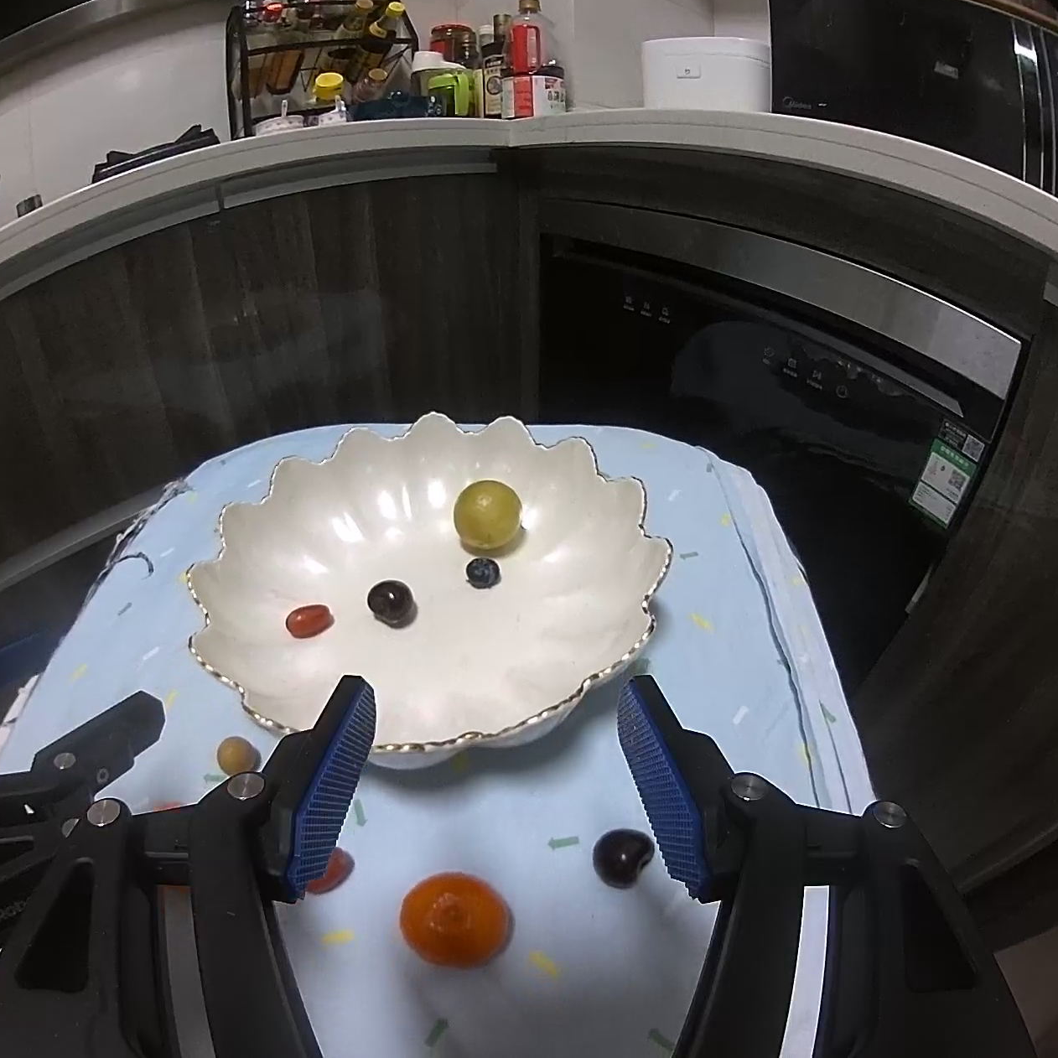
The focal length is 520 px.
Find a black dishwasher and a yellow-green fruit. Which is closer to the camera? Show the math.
Black dishwasher: pixel (798, 363), depth ≈ 38.8 cm
Yellow-green fruit: pixel (486, 515), depth ≈ 34.8 cm
Depths: 34.8 < 38.8
Answer: yellow-green fruit
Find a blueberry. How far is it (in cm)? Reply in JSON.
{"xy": [481, 571], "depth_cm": 34.0}
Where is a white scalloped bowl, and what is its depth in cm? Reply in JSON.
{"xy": [495, 666], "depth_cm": 29.7}
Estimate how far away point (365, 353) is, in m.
0.635
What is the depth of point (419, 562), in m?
0.371
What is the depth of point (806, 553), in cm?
46.6
